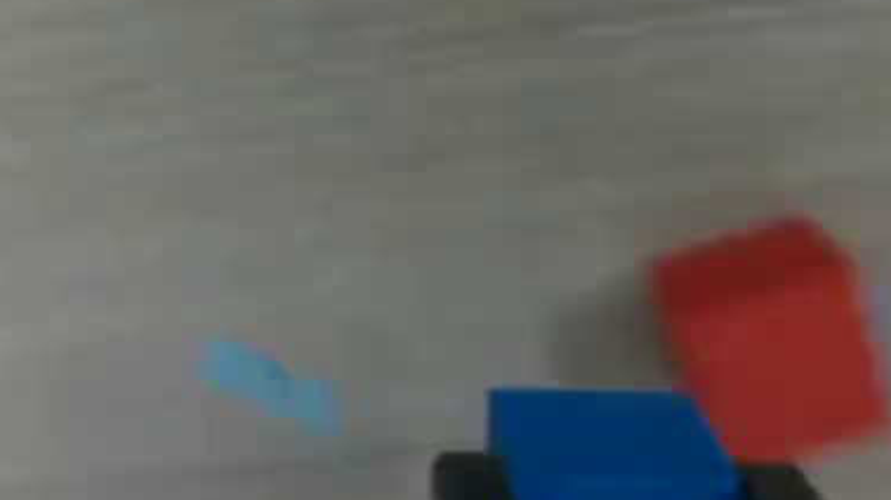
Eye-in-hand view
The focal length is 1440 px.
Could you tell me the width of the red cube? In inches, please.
That'd be about 1.0 inches.
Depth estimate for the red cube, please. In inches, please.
7.8 inches or so.
